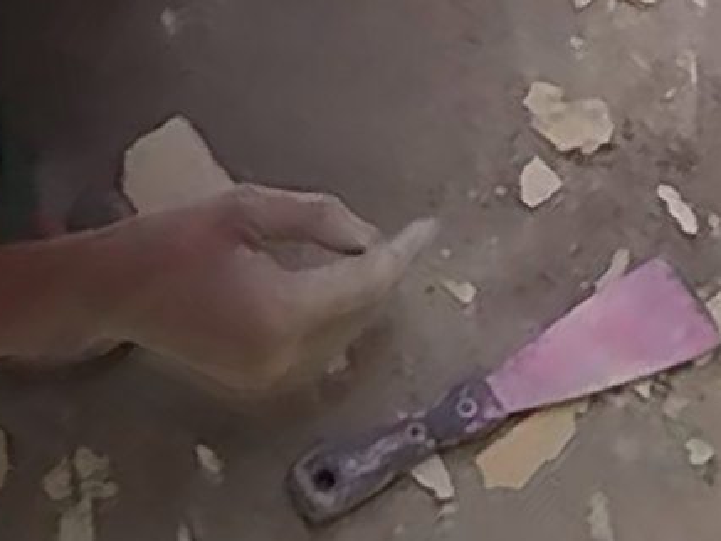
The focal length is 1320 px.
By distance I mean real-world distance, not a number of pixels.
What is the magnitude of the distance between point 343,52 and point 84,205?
0.494 feet

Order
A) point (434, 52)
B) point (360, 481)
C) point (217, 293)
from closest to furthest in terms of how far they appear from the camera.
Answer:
1. point (217, 293)
2. point (360, 481)
3. point (434, 52)

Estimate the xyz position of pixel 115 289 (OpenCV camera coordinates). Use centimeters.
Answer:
(-9.5, 0.7, 51.2)

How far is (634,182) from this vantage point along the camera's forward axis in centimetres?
63.4

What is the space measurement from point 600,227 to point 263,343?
194mm

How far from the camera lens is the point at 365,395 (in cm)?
61.5

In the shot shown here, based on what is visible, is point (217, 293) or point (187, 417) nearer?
point (217, 293)

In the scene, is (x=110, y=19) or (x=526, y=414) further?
(x=110, y=19)

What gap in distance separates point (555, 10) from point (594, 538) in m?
0.26

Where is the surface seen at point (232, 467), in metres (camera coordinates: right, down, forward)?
(-0.058, 0.090, 0.605)

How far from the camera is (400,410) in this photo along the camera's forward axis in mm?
607

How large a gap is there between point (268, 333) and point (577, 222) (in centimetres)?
18.4

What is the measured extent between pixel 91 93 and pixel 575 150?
23.7 centimetres

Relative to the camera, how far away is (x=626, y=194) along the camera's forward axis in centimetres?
63.2

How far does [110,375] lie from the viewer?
24.53 inches

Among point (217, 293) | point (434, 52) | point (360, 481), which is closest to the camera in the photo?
point (217, 293)

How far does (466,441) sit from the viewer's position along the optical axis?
0.60 metres

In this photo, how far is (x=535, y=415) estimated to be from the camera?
23.81 inches

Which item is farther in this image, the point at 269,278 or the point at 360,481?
the point at 360,481

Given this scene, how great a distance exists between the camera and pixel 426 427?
60.0 centimetres

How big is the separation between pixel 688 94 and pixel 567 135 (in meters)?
0.06

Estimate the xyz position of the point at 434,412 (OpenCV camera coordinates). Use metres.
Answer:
(0.034, 0.065, 0.604)

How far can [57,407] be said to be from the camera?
24.31 inches
